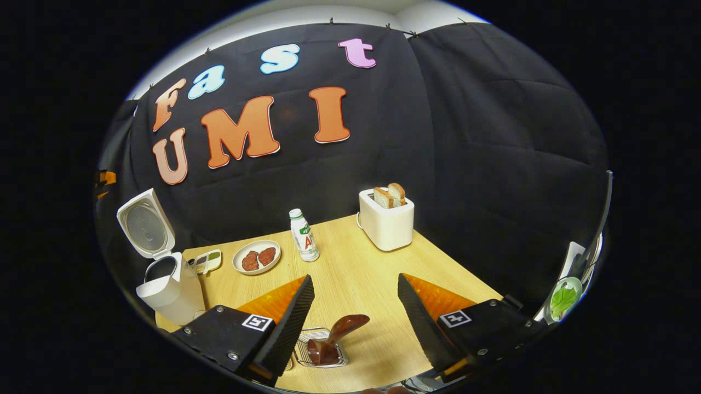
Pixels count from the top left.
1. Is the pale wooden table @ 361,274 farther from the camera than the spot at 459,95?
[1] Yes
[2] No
2
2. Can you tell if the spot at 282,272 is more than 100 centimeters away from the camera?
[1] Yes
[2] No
2
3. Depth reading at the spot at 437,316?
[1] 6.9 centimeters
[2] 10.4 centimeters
1
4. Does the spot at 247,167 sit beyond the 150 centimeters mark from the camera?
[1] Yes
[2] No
2
